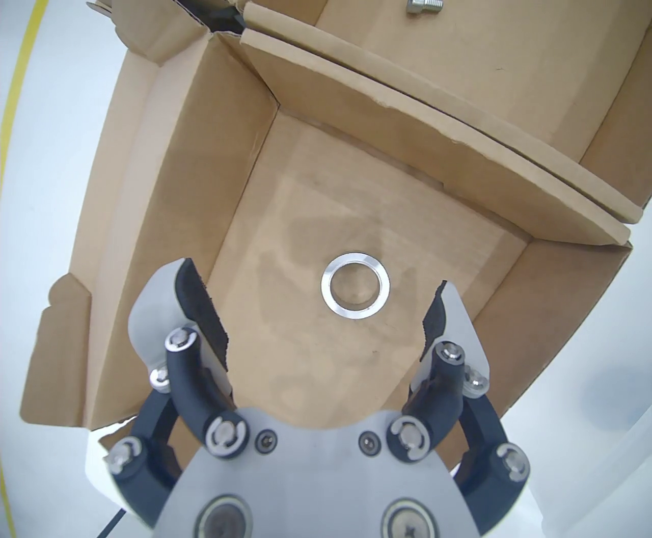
**Estimate how far from the lens pixel [242, 103] is. Roughly is fine. Write numbers in words.**
Fifteen centimetres.

**Report the depth value at pixel [519, 181]. Roughly is fine. Write numbers in words.**
Ten centimetres.

**Does pixel [365, 325] lie farther from the camera than the cardboard box at pixel [152, 203]?**
Yes.

